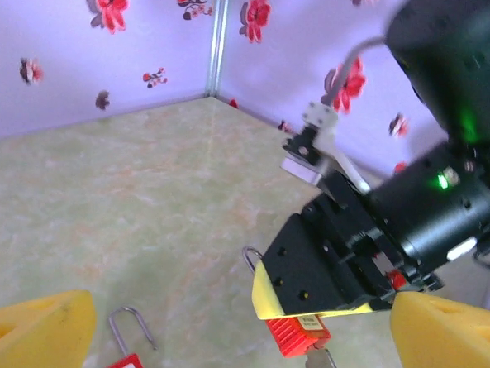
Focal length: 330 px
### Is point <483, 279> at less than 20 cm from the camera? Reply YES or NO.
NO.

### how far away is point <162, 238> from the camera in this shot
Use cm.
Maybe 41.5 cm.

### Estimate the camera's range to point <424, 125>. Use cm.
Estimated at 60.8 cm.

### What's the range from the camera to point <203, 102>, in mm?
836 mm from the camera.

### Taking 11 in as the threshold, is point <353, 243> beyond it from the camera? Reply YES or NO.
NO.

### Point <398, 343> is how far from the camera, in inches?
Approximately 3.6 in.

